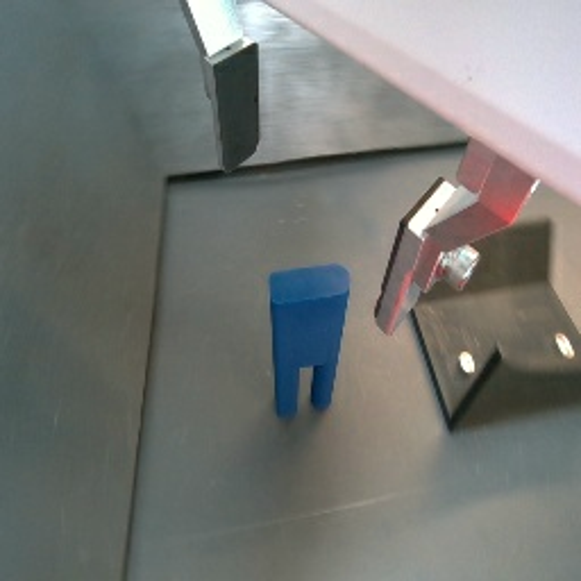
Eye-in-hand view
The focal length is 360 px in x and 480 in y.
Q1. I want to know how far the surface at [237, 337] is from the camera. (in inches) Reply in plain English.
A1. Maybe 10.9 in.

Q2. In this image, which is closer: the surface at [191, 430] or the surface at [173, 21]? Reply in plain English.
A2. The surface at [191, 430] is nearer the lens.

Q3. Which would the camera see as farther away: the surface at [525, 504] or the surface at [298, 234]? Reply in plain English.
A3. The surface at [298, 234] is more distant.

